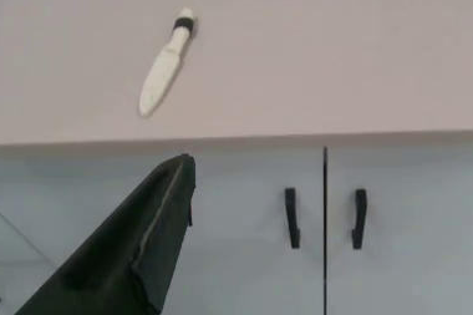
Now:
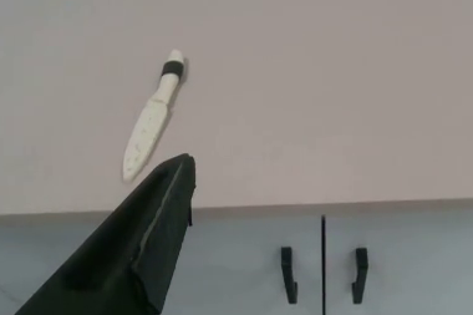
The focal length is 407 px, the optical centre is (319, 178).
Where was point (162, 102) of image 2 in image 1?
[174, 52]
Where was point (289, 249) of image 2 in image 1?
[293, 190]
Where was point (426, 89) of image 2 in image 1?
[422, 42]
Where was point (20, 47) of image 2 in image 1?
[38, 8]
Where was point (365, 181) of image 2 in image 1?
[364, 116]
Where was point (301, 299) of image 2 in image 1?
[304, 244]
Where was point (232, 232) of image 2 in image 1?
[240, 167]
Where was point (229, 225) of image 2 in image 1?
[237, 159]
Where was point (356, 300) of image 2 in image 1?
[356, 246]
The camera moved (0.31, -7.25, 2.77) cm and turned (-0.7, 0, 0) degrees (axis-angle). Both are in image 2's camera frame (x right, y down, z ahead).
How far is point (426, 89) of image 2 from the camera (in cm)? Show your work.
In image 1: (422, 42)
Lens distortion: small
Corrected for the turn = (422, 42) rotated by (0.7, 0, 0) degrees = (422, 36)
Disparity in y = 36 − 89 = -53 px
Pixels from centre = 36 − 178 = -142 px
Depth = (focal length × move down − pixels from centre × move ahead) ÷ disparity = (407 × (-7.25) − (-142) × 2.77) ÷ (-53) = (-2950.75 − (-393.34)) ÷ (-53) = -2557.41 ÷ (-53) = 48.3 cm
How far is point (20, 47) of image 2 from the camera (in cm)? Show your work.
In image 1: (38, 8)
Lens distortion: small
Corrected for the turn = (38, 8) rotated by (0.7, 0, 0) degrees = (37, 2)
Disparity in y = 2 − 47 = -45 px
Pixels from centre = 2 − 178 = -176 px
Depth = (focal length × move down − pixels from centre × move ahead) ÷ disparity = (407 × (-7.25) − (-176) × 2.77) ÷ (-45) = (-2950.75 − (-487.52)) ÷ (-45) = -2463.23 ÷ (-45) = 54.7 cm
